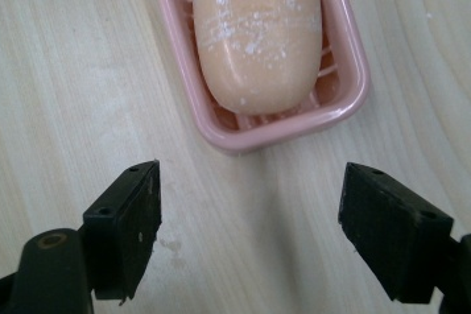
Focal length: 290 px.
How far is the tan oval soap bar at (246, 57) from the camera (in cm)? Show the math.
Physical size: about 5.3 cm
Edges: (199, 57), (319, 57)
Apparent size = 319 - 199 = 120 px
Distance from the camera = focal length * physical size / apparent size = 290 * 5.3 / 120 = 12.8 cm
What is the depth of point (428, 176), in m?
0.160
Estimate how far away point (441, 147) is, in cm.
15.9
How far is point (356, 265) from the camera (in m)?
0.162
